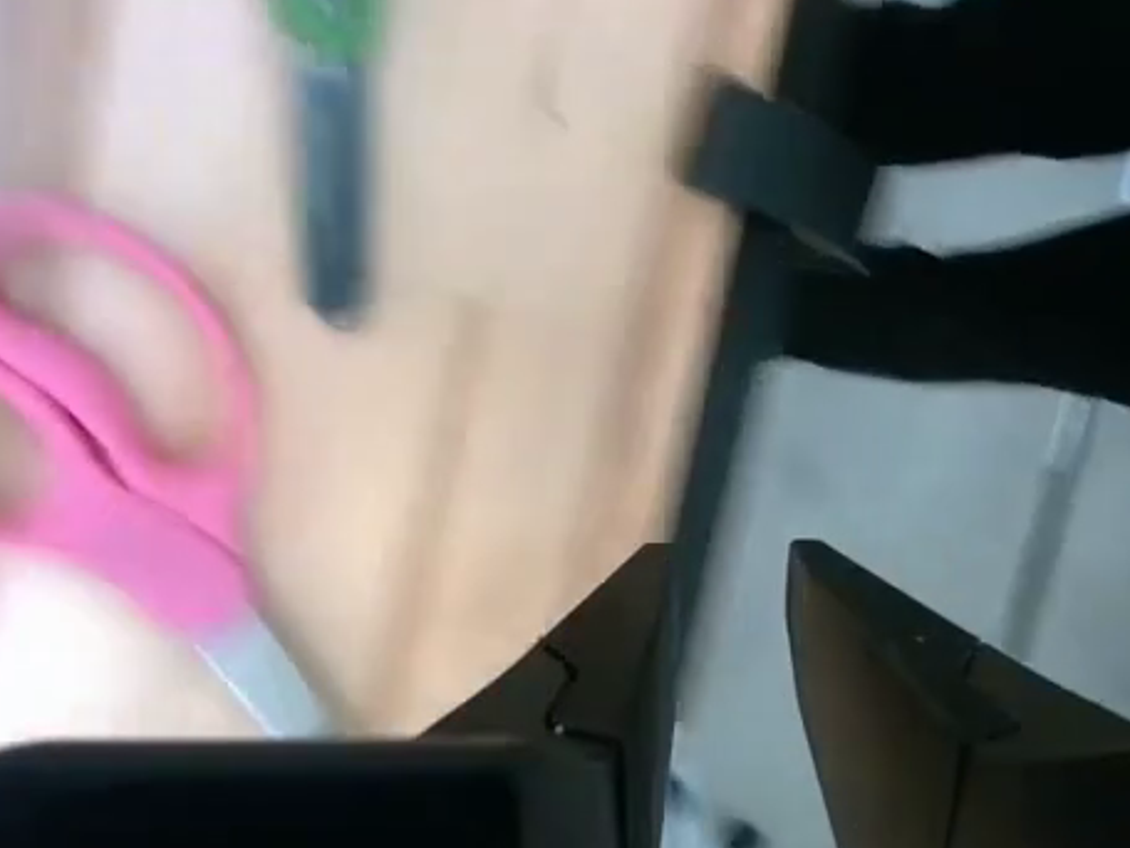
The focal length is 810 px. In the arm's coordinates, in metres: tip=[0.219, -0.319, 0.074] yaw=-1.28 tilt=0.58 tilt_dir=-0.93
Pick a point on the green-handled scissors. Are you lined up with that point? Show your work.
Green-handled scissors: pixel (343, 50)
Spot straight below the gripper: (516, 474)
Gap right in the image: about -0.033 m
Gap up in the image: about 0.084 m
Image right, in the arm's axes = (cos(yaw), sin(yaw)) = (cos(-1.28), sin(-1.28)) = (0.287, -0.958)
Image up, in the arm's axes = (-sin(yaw), cos(yaw)) = (0.958, 0.287)
Move = gap right * image right + gap up * image up = -0.033 * (0.287, -0.958) + 0.084 * (0.958, 0.287) = (0.071, 0.056) m
New position = tip + move = (0.219, -0.319) + (0.071, 0.056) = (0.290, -0.263) m
Distance to move = sqrt(0.071^2 + 0.056^2) = 0.090 m
Lined up (within 0.02 m)? 0.090 >= 0.02, so no
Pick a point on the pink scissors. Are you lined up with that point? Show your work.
Pink scissors: pixel (132, 512)
Spot straight below the gripper: (516, 474)
Gap right in the image: about -0.073 m
Gap up in the image: about 0.001 m
Image right, in the arm's axes = (cos(yaw), sin(yaw)) = (cos(-1.28), sin(-1.28)) = (0.287, -0.958)
Image up, in the arm's axes = (-sin(yaw), cos(yaw)) = (0.958, 0.287)
Move = gap right * image right + gap up * image up = -0.073 * (0.287, -0.958) + 0.001 * (0.958, 0.287) = (-0.020, 0.070) m
New position = tip + move = (0.219, -0.319) + (-0.020, 0.070) = (0.199, -0.249) m
Distance to move = sqrt((-0.020)^2 + 0.070^2) = 0.073 m
Lined up (within 0.02 m)? 0.073 >= 0.02, so no
